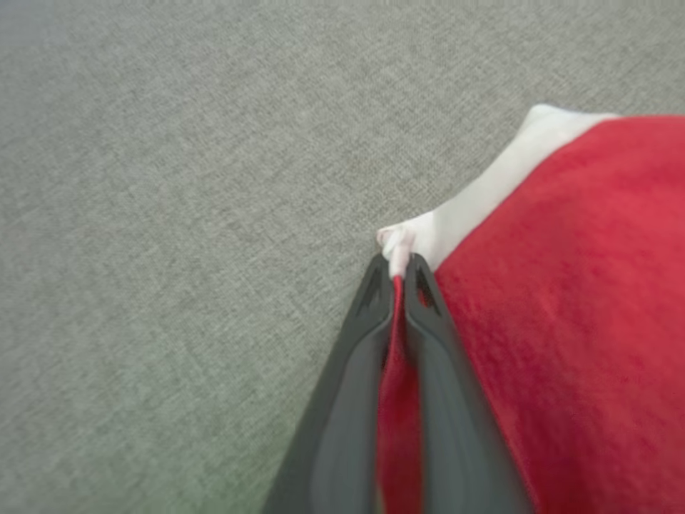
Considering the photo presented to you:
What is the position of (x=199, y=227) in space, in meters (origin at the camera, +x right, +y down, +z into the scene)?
(-0.041, -0.009, 0.105)

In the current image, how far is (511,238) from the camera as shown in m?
0.093

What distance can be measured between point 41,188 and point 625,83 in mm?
199

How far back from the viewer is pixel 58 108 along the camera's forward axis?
0.130 m

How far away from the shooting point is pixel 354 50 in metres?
0.123

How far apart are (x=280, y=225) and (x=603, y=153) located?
0.101 m

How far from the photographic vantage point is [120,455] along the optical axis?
8.7 cm

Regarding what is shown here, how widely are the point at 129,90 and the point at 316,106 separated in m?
0.068

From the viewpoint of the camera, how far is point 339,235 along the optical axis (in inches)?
3.90

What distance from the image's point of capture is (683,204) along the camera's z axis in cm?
8.4

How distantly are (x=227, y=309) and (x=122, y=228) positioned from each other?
4.2 centimetres

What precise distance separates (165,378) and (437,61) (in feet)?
0.421

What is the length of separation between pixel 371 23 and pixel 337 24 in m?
0.013

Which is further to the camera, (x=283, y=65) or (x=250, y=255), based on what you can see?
(x=283, y=65)

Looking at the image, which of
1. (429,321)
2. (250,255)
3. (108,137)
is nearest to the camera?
(429,321)

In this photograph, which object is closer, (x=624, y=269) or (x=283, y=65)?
(x=624, y=269)

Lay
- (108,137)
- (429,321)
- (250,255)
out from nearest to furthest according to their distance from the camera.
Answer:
(429,321) → (250,255) → (108,137)

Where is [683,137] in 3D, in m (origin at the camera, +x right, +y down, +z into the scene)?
(0.102, -0.036, 0.089)

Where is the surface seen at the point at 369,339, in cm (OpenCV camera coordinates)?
(0.6, 1.8, 7.5)

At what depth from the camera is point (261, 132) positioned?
11.5 centimetres

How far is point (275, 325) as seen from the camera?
93mm

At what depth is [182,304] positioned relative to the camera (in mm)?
98
